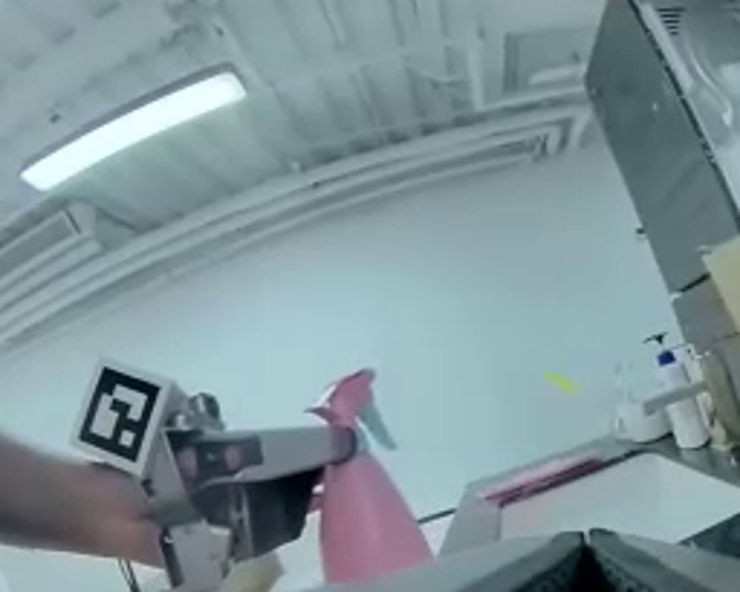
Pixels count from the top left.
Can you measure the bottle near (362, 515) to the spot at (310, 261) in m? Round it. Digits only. 2.96
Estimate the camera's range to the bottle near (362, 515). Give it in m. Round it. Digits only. 0.30
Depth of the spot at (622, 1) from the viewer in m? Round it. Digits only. 0.90
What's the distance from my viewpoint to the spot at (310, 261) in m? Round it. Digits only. 3.21
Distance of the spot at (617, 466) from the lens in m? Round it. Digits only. 0.64
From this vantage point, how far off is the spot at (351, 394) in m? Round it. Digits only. 0.36
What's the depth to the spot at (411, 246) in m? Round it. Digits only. 2.98
